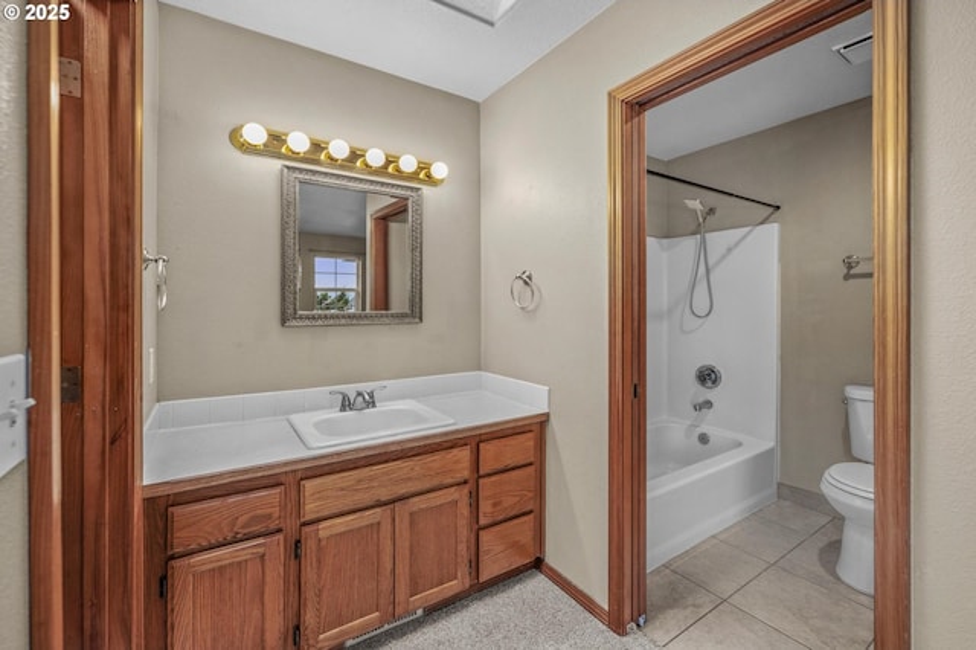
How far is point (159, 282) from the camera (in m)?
1.65
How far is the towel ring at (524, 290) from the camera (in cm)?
223.8
